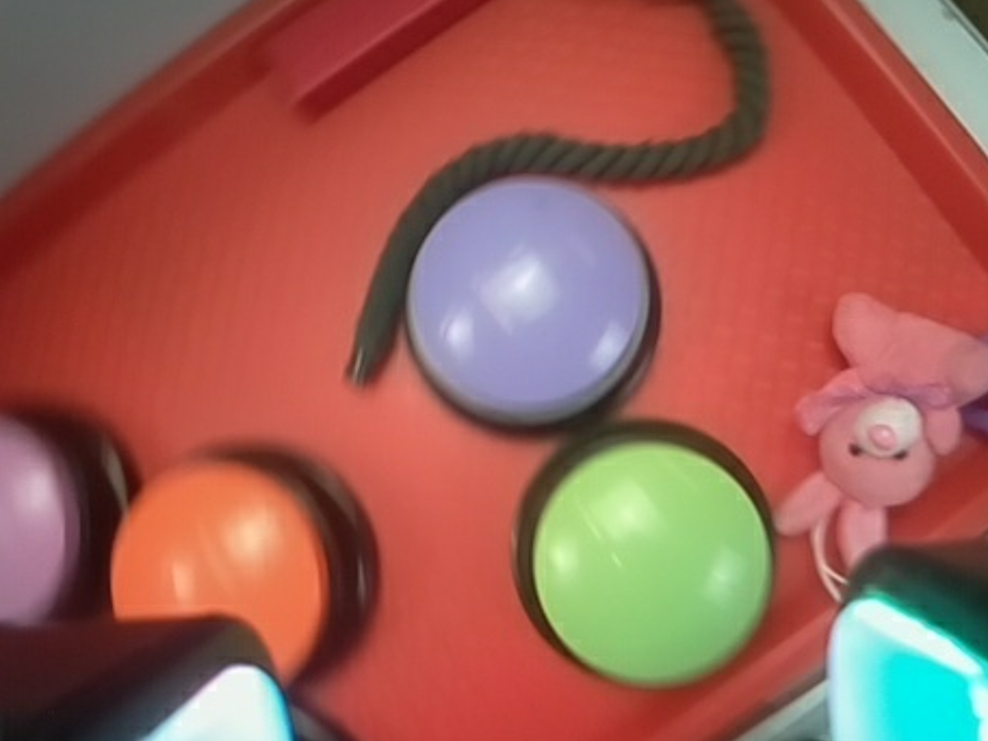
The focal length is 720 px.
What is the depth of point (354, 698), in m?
0.25
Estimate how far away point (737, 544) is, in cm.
21.5
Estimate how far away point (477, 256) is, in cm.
22.1
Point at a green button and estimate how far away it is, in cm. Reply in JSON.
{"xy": [653, 547], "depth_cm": 21.5}
